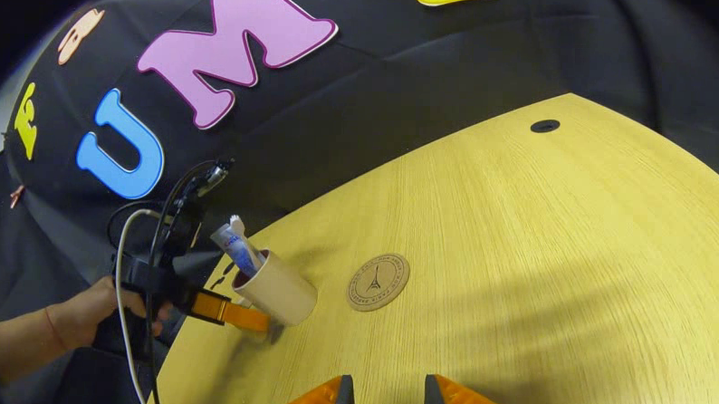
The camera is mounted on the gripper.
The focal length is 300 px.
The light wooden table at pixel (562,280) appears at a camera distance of nineteen centimetres.
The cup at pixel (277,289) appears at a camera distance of thirty-four centimetres.
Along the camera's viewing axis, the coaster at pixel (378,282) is thirty-four centimetres out.
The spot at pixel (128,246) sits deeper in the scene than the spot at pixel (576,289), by sixty-one centimetres.
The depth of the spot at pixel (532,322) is eighteen centimetres.
